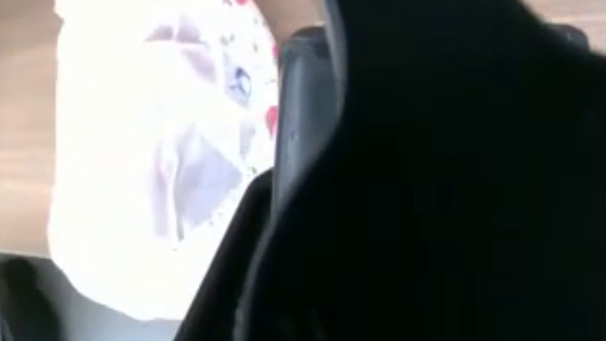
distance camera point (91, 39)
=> 632mm.
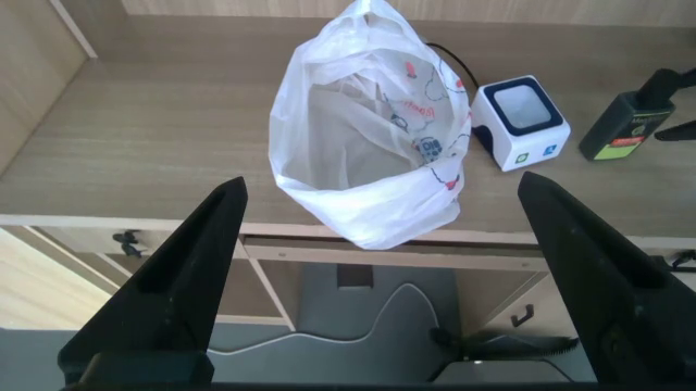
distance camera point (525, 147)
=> 474mm.
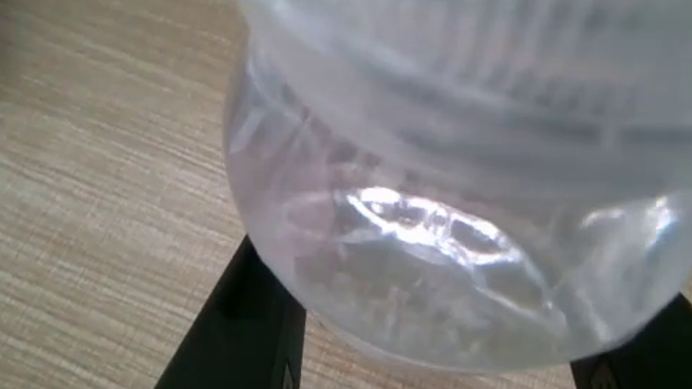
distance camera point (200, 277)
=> 201mm.
